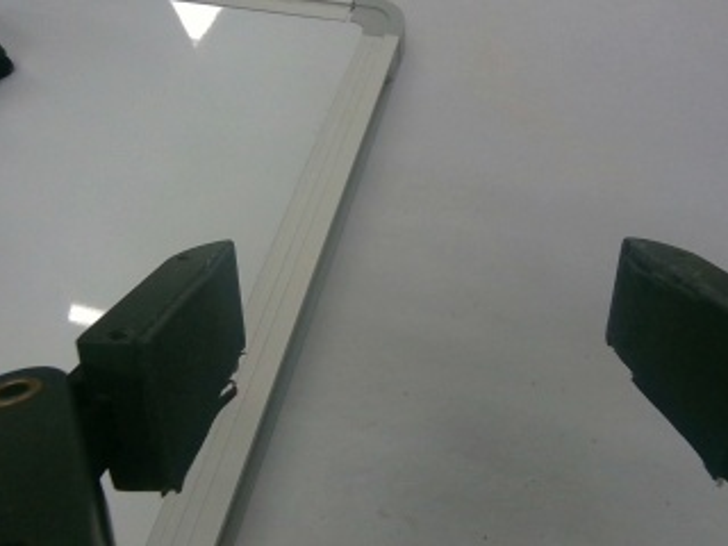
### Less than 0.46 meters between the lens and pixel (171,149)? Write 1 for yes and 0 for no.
1

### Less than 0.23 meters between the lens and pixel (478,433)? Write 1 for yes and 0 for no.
1

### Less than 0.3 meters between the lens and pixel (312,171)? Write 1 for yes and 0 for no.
1

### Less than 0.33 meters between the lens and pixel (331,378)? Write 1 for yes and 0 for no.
1

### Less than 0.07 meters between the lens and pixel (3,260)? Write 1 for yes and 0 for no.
0

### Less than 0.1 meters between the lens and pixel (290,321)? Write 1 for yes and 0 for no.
0

